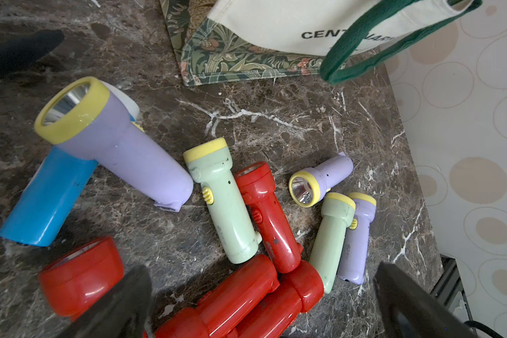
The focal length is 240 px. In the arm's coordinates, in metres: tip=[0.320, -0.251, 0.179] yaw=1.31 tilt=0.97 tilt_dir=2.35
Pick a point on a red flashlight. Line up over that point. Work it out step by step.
Red flashlight: at (192, 332)
Going straight down, the gripper lands at: (158, 249)
Offset right in the picture ≈ 0.025 m
Offset up in the picture ≈ -0.058 m
Picture right, in the arm's axes = (cos(yaw), sin(yaw)) = (cos(1.31), sin(1.31)) = (0.258, 0.966)
Picture up, in the arm's axes = (-sin(yaw), cos(yaw)) = (-0.966, 0.258)
Move = offset right * picture right + offset up * picture up = 0.025 * (0.258, 0.966) + (-0.058) * (-0.966, 0.258) = (0.062, 0.009) m
New position = tip + move = (0.320, -0.251) + (0.062, 0.009) = (0.382, -0.242) m
Length of the move = sqrt(0.062^2 + 0.009^2) = 0.063 m
Lined up before moving (within 0.02 m)? 0.063 >= 0.02, so no
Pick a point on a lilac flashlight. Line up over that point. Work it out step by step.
Lilac flashlight: at (356, 243)
Going straight down, the gripper lands at: (158, 249)
Offset right in the picture ≈ 0.267 m
Offset up in the picture ≈ -0.002 m
Picture right, in the arm's axes = (cos(yaw), sin(yaw)) = (cos(1.31), sin(1.31)) = (0.258, 0.966)
Picture up, in the arm's axes = (-sin(yaw), cos(yaw)) = (-0.966, 0.258)
Move = offset right * picture right + offset up * picture up = 0.267 * (0.258, 0.966) + (-0.002) * (-0.966, 0.258) = (0.071, 0.257) m
New position = tip + move = (0.320, -0.251) + (0.071, 0.257) = (0.391, 0.006) m
Length of the move = sqrt(0.071^2 + 0.257^2) = 0.267 m
Lined up before moving (within 0.02 m)? 0.267 >= 0.02, so no
